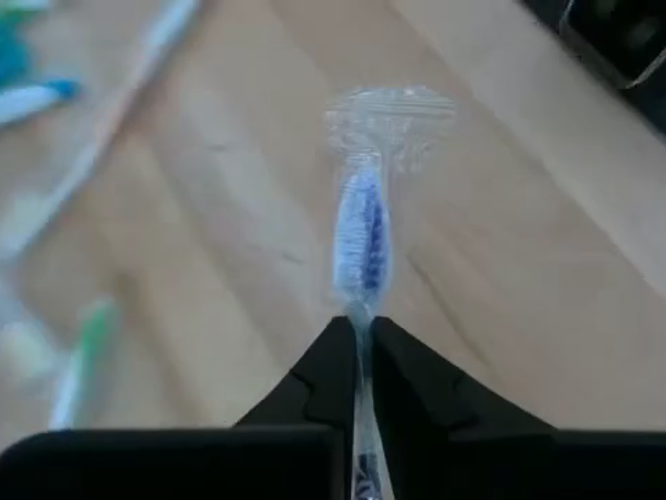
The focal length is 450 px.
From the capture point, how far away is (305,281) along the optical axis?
19.2cm

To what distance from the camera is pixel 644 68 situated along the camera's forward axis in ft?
0.590

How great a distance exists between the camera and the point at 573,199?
0.182 meters

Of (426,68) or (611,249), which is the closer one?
(611,249)

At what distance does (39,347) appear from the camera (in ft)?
0.670

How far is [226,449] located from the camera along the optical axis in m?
0.035

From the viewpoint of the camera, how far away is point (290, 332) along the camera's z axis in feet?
0.615

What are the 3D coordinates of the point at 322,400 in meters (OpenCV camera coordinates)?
(-0.002, 0.022, 0.066)

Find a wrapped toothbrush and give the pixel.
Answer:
(360, 236)

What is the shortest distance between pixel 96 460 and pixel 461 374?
0.188 feet

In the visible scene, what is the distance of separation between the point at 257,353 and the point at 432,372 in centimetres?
12.4

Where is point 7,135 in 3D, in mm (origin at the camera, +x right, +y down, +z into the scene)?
(-179, -63, 239)

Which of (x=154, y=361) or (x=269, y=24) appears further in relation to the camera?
(x=269, y=24)

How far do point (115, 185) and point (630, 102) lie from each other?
235 millimetres

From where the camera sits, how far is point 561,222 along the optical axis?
0.593 feet

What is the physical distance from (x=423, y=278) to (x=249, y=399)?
87mm

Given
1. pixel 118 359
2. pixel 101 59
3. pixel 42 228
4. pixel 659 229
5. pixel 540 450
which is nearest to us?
pixel 540 450

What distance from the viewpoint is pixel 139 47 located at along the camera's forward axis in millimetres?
239
